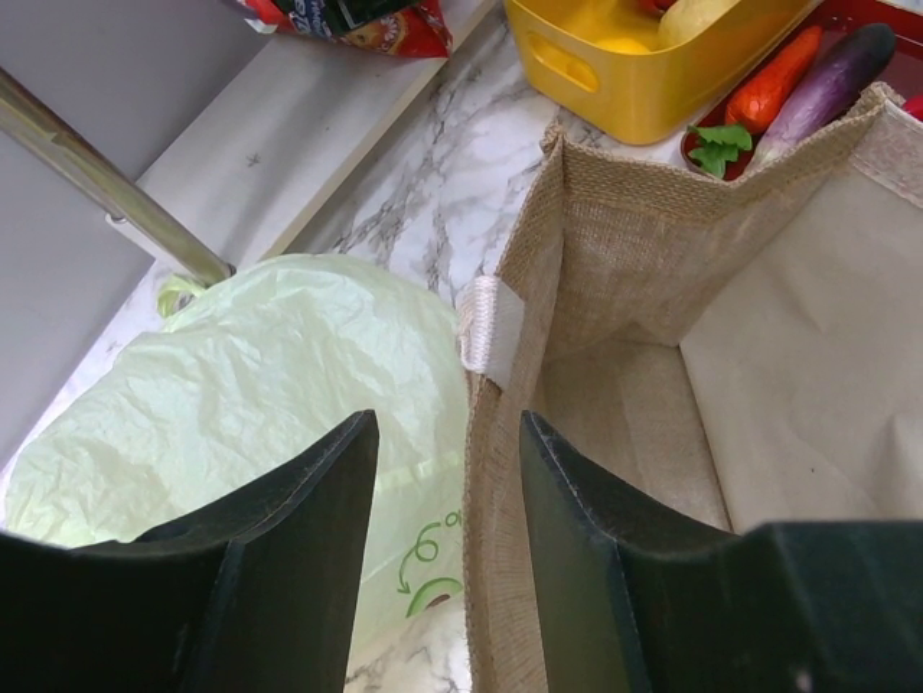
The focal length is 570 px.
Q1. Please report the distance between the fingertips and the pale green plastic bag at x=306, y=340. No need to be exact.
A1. 23 centimeters

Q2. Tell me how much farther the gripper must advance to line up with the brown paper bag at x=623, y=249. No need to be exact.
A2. 13 centimeters

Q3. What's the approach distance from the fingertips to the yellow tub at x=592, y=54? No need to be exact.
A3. 38 centimeters

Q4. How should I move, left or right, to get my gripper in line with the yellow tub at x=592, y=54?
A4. right

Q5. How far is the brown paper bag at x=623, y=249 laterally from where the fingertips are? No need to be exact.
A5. right 8 centimeters

